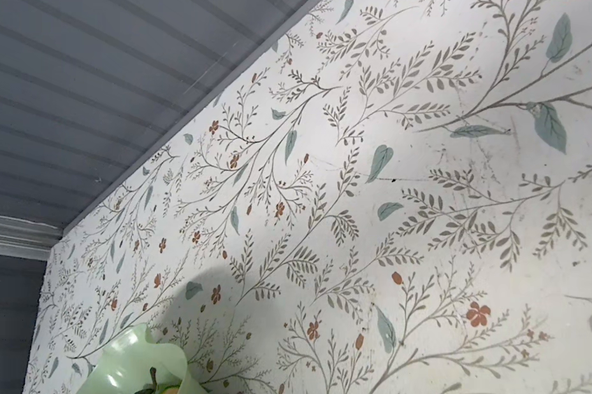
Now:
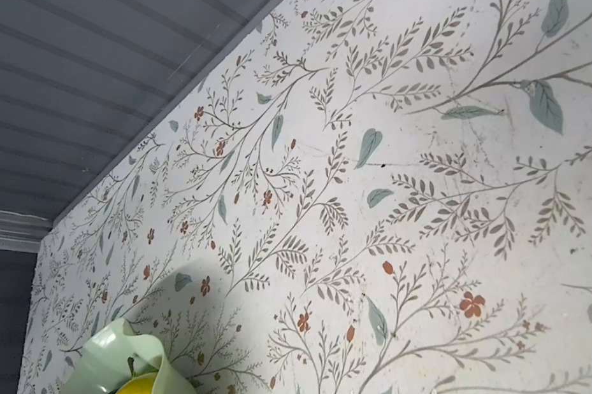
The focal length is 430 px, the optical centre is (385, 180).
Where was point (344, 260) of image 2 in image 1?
[354, 270]
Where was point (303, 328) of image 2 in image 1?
[313, 336]
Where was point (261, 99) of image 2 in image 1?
[275, 115]
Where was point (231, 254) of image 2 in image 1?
[242, 264]
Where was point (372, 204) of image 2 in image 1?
[382, 217]
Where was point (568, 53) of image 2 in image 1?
[571, 78]
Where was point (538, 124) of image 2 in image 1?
[543, 143]
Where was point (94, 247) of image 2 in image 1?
[105, 256]
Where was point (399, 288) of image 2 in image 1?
[407, 297]
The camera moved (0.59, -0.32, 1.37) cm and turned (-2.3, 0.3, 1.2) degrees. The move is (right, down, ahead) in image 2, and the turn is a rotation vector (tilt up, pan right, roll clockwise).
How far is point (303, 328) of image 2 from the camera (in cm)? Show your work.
Match in image 1: (313, 336)
Lens distortion: small, but non-square pixels can throw off triangulation
Depth ≈ 31.9 cm
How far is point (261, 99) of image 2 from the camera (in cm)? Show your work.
Match in image 1: (275, 115)
Lens distortion: small
Corrected for the turn = (275, 115) rotated by (2.3, -0.3, -1.2) degrees = (270, 99)
Parallax in x = 270 - 261 = 9 px, too small to triangulate
Depth ≈ 42.4 cm
